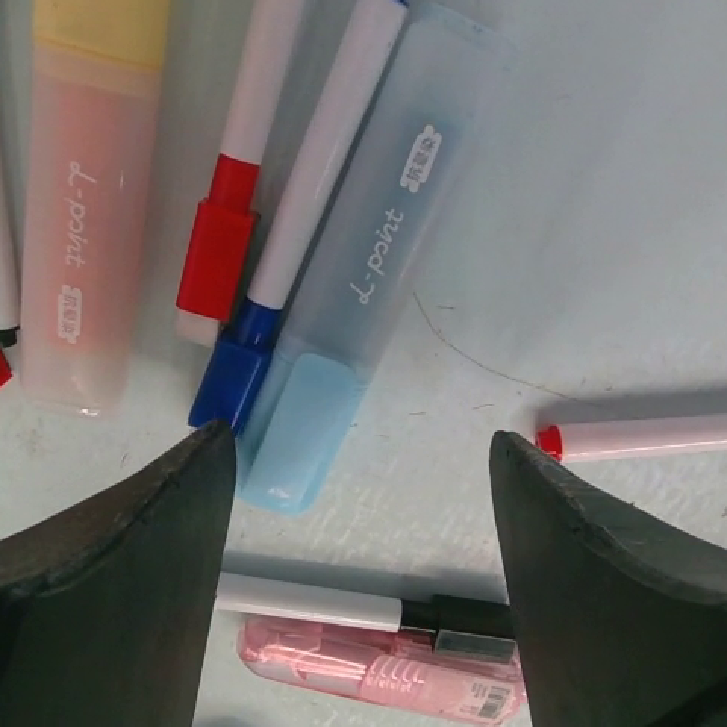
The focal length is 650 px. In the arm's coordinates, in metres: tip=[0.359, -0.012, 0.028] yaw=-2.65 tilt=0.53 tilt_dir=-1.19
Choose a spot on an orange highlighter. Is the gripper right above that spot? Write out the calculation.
Orange highlighter: pixel (96, 37)
Going straight down, the gripper lands at: (356, 429)
Error right in the image ≈ -0.046 m
Error up in the image ≈ 0.084 m
Image right, in the arm's axes = (cos(yaw), sin(yaw)) = (cos(-2.65), sin(-2.65)) = (-0.882, -0.472)
Image up, in the arm's axes = (-sin(yaw), cos(yaw)) = (0.472, -0.882)
Move = error right * image right + error up * image up = -0.046 * (-0.882, -0.472) + 0.084 * (0.472, -0.882) = (0.080, -0.052) m
Target = tip + move = (0.359, -0.012) + (0.080, -0.052) = (0.439, -0.064) m
Length of the move = sqrt(0.080^2 + (-0.052)^2) = 0.095 m
Lined up (within 0.02 m)? 0.095 >= 0.02, so no
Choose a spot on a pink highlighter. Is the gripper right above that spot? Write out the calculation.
Pink highlighter: pixel (377, 667)
Going straight down, the gripper lands at: (356, 429)
Error right in the image ≈ 0.006 m
Error up in the image ≈ -0.074 m
Image right, in the arm's axes = (cos(yaw), sin(yaw)) = (cos(-2.65), sin(-2.65)) = (-0.882, -0.472)
Image up, in the arm's axes = (-sin(yaw), cos(yaw)) = (0.472, -0.882)
Move = error right * image right + error up * image up = 0.006 * (-0.882, -0.472) + (-0.074) * (0.472, -0.882) = (-0.040, 0.062) m
Target = tip + move = (0.359, -0.012) + (-0.040, 0.062) = (0.319, 0.050) m
Length of the move = sqrt((-0.040)^2 + 0.062^2) = 0.074 m
Lined up (within 0.02 m)? 0.074 >= 0.02, so no
